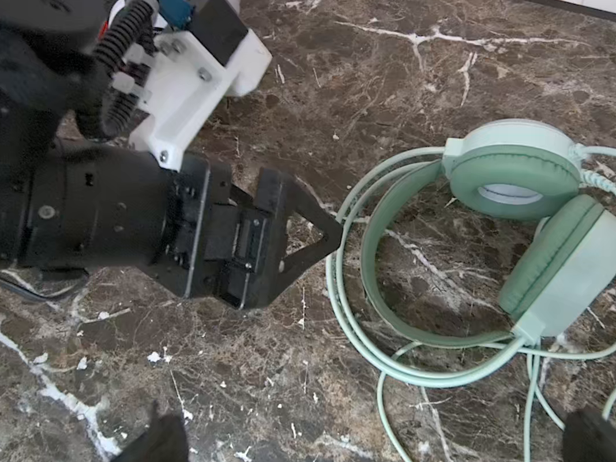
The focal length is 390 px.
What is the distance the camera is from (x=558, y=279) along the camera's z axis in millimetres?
225

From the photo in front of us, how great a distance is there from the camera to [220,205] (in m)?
0.200

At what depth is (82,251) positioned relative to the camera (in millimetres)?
191

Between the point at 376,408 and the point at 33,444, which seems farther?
the point at 33,444

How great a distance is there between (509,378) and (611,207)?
17.8 cm

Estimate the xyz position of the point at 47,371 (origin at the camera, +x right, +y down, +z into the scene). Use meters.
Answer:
(-0.217, 0.112, 0.389)

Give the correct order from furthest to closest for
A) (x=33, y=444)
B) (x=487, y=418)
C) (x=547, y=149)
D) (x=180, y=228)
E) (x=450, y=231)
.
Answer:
(x=33, y=444), (x=450, y=231), (x=487, y=418), (x=547, y=149), (x=180, y=228)

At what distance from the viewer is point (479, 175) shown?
0.276 meters

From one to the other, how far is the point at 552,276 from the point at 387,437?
173 mm

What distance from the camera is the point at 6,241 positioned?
0.564ft

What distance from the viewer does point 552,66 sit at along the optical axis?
373 mm

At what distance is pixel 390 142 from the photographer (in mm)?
386

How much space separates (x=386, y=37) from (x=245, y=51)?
10.43 inches

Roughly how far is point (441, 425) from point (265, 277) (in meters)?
0.196

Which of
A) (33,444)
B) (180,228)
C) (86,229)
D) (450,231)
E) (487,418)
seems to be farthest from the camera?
(33,444)

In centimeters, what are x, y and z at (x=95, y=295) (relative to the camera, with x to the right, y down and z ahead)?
(-18.9, 5.3, 40.3)

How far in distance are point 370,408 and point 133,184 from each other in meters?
0.233

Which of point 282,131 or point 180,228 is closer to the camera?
point 180,228

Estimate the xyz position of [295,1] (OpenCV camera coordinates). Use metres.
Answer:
(-0.013, -0.265, 0.475)

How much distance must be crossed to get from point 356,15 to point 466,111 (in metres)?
0.178

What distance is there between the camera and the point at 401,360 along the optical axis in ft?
1.053

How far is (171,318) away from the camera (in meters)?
0.378

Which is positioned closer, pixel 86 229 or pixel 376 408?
pixel 86 229
